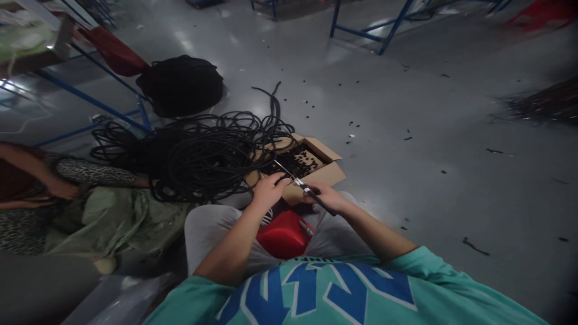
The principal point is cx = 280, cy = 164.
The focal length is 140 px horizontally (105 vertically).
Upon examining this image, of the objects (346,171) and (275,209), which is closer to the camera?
(275,209)

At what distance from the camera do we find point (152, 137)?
101.9 cm

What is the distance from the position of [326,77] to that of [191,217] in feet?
6.137

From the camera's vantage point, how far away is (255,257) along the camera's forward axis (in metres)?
0.341

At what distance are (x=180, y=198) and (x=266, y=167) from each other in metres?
0.662

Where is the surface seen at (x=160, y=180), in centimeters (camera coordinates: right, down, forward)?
(-90.2, 16.2, 107.4)

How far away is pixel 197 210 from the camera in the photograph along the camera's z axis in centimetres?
42.9

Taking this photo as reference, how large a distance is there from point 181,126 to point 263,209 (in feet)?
5.009

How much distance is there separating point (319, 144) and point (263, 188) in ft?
2.842

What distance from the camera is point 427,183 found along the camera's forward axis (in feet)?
3.145

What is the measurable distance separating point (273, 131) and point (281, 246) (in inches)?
39.65

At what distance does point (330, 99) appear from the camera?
1.336m

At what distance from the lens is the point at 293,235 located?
0.440 metres

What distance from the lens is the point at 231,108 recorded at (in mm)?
1424

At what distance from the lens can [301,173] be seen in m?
0.976

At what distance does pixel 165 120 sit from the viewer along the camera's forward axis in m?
1.477

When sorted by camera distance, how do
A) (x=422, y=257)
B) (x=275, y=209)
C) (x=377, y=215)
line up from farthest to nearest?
(x=377, y=215) > (x=275, y=209) > (x=422, y=257)

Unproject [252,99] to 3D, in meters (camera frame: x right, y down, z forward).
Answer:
(-0.282, -0.864, 1.454)

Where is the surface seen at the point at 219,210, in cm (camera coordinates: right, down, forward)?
(-19.1, 19.2, 45.1)

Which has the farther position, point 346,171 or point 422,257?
point 346,171

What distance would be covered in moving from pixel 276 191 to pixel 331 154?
79.0cm

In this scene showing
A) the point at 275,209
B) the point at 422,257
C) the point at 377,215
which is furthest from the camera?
the point at 377,215
